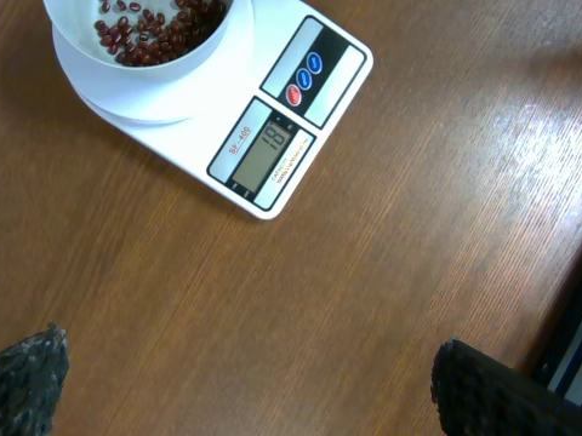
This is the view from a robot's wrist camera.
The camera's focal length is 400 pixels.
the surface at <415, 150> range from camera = 12.5 inches.
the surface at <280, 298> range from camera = 11.9 inches.
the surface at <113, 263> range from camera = 11.7 inches.
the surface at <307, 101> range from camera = 11.6 inches.
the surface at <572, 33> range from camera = 13.0 inches.
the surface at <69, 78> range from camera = 10.3 inches.
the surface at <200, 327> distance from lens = 11.7 inches.
